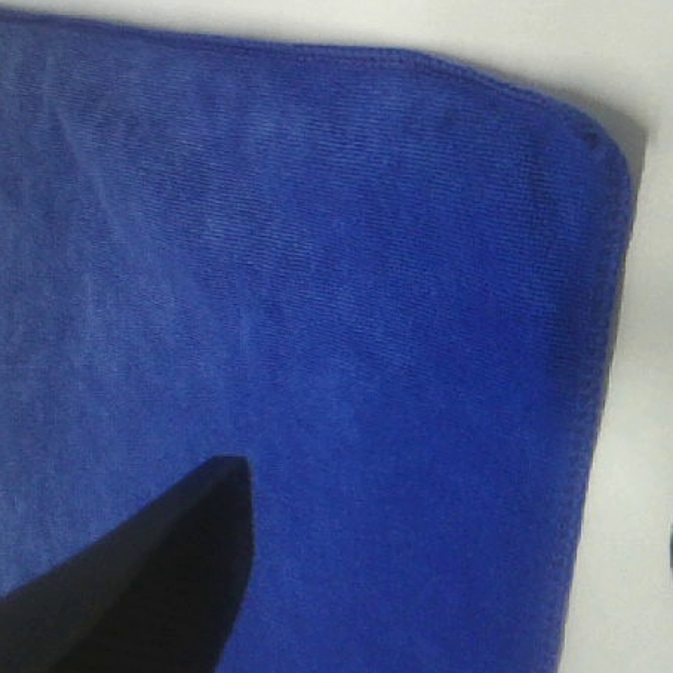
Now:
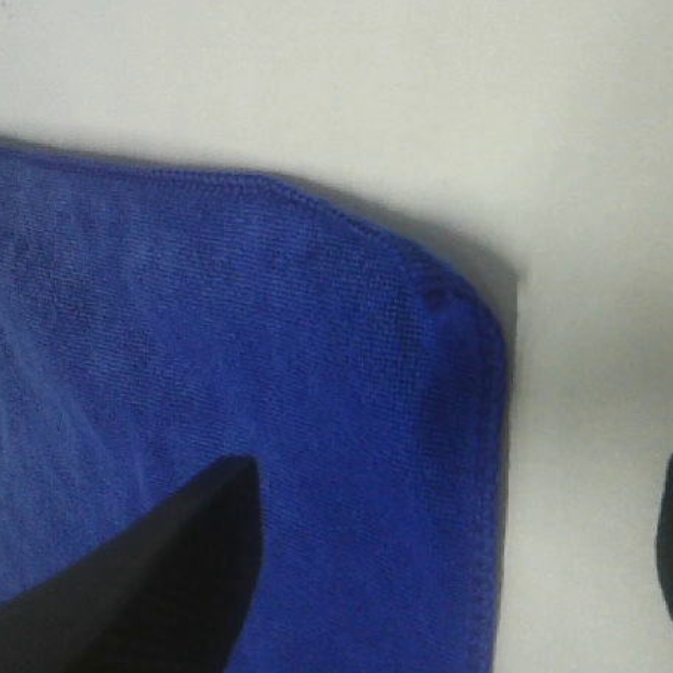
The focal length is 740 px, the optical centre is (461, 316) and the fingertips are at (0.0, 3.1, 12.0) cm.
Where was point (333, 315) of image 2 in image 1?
[468, 172]
